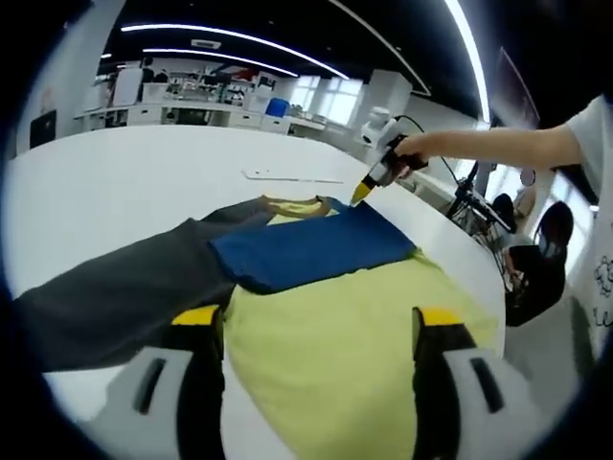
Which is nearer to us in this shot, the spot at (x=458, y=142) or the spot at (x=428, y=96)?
The spot at (x=458, y=142).
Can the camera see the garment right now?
Yes.
